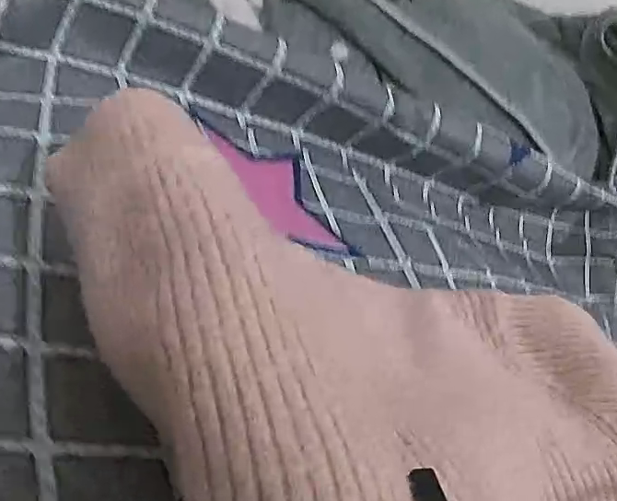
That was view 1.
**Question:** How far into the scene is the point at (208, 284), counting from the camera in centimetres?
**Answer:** Close to 12.3 cm.

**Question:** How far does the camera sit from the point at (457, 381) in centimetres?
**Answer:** Around 18.7 cm.

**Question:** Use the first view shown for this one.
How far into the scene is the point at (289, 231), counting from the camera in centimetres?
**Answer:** Estimated at 30.7 cm.

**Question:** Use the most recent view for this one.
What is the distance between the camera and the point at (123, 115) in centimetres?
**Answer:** Around 17.3 cm.

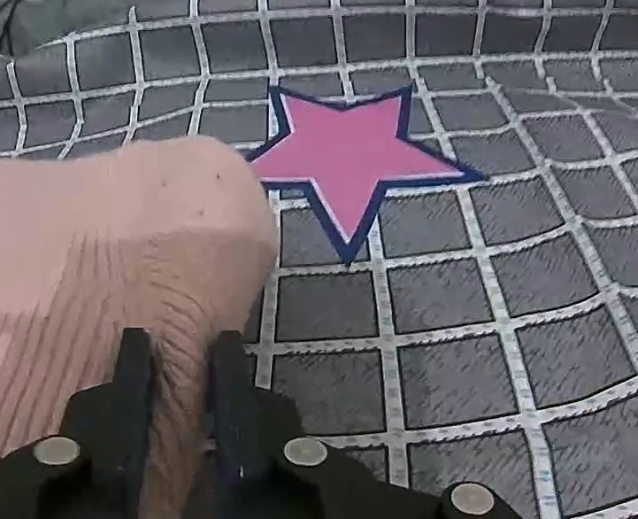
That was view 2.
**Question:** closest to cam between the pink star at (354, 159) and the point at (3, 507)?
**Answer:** I'd say the point at (3, 507).

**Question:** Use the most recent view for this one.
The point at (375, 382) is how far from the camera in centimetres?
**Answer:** Depth: 17.5 cm.

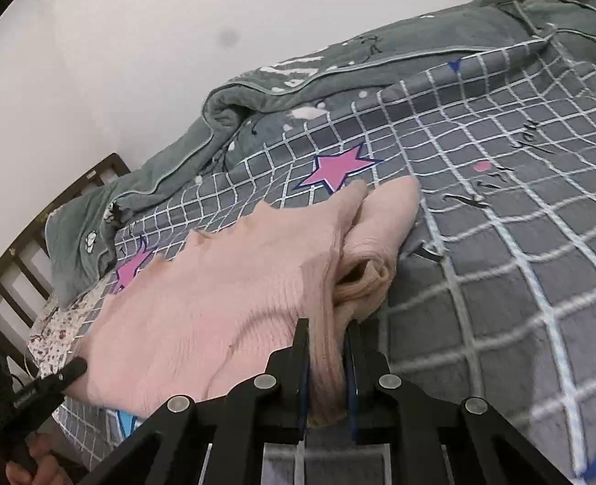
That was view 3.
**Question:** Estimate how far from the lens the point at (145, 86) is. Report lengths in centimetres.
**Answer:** 87.3 cm, roughly.

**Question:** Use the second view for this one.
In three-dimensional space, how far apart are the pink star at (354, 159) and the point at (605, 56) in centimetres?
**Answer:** 19.9 cm

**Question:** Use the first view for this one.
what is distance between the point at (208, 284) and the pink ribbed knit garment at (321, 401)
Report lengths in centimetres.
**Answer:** I'd say 3.6 cm.

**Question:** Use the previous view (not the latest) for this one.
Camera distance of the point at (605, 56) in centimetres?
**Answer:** 30.6 cm, roughly.

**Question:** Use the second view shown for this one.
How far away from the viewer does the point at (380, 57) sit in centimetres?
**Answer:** Close to 31.2 cm.

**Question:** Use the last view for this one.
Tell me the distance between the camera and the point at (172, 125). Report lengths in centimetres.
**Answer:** Around 97.4 cm.

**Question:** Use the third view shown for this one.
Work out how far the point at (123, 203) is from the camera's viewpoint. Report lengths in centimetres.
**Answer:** 61.7 cm.

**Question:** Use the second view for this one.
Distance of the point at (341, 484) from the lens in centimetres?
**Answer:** Depth: 7.9 cm.

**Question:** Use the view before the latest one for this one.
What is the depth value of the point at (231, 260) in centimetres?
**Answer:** Roughly 15.3 cm from the viewpoint.

